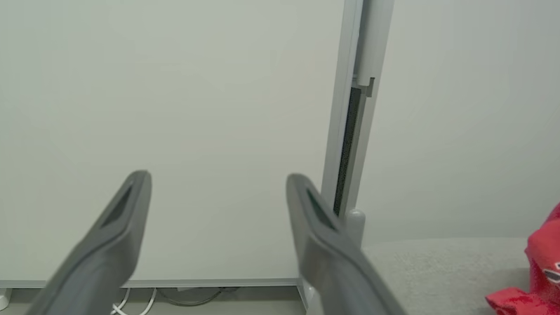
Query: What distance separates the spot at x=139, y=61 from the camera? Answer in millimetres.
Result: 530
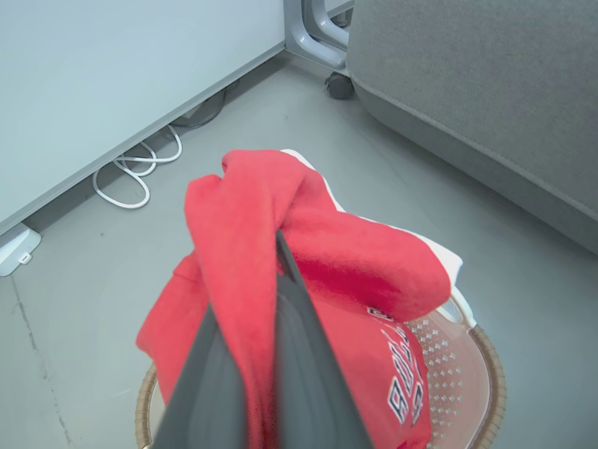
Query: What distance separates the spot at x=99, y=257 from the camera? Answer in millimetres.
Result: 495
